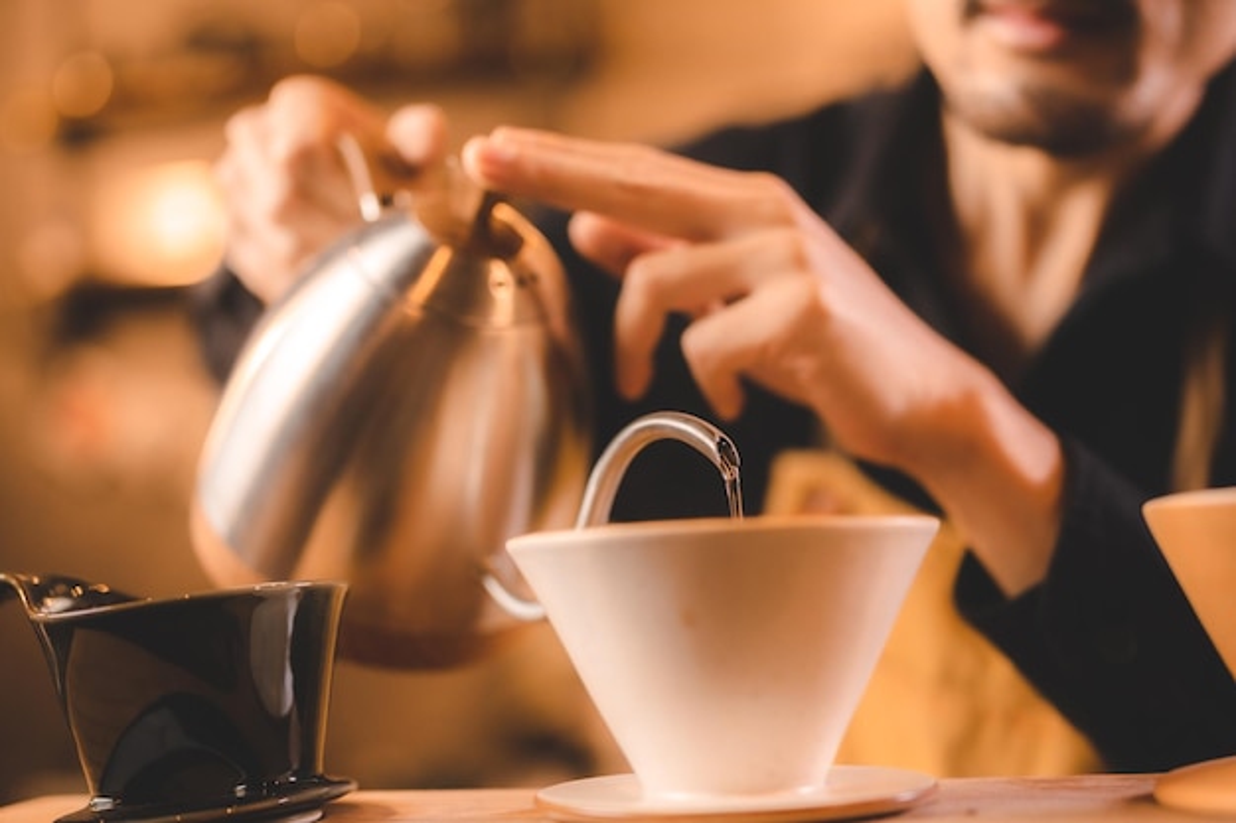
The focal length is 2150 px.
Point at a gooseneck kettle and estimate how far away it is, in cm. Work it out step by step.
Position in the image: (403, 423)
Edge pixels: (340, 652), (490, 198)
Apparent size = sqrt((490 - 340)^2 + (652 - 198)^2) = 478 px
Actual size: about 16.0 cm
Distance = focal length * actual size / apparent size = 2150 * 16.0 / 478 = 72.0 cm
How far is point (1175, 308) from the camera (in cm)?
82.0
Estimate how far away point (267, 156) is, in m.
0.832
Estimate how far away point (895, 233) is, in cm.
86.0
